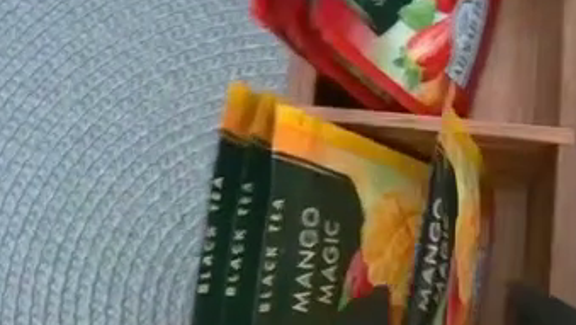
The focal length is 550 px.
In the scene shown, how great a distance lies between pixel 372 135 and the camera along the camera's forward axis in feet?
0.437

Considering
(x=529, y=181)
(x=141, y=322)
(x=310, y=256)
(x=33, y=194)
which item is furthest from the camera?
(x=33, y=194)

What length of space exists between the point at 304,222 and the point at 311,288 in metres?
0.014

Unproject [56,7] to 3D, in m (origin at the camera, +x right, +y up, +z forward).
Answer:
(-0.084, 0.057, 0.229)

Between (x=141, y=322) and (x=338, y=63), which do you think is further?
(x=141, y=322)

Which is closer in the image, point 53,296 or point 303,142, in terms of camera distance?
point 303,142

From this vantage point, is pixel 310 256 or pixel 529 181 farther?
pixel 529 181

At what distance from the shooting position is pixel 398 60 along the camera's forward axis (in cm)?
13.8

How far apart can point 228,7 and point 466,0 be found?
0.309ft

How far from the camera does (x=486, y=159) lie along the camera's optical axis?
141 mm

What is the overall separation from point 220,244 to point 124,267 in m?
0.096

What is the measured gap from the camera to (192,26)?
21.4 cm

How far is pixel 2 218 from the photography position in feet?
0.698

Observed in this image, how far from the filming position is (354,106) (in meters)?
0.143

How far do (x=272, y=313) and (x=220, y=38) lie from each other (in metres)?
0.126

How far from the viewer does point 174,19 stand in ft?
0.710

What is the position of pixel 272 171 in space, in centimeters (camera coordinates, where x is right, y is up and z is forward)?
(-0.3, -0.2, 11.4)

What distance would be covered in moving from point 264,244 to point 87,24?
0.148 metres

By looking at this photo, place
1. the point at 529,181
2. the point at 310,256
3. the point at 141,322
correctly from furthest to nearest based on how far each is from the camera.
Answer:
the point at 141,322
the point at 529,181
the point at 310,256

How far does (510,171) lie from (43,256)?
0.523ft

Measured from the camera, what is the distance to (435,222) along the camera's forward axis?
4.60 inches

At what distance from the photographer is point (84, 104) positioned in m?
0.216

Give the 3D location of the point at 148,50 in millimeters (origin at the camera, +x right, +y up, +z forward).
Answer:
(-49, 40, 216)
